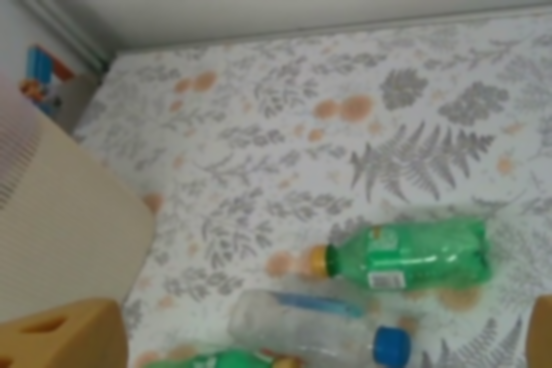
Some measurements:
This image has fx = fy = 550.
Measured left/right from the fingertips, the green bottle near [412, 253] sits 7.4 cm right.
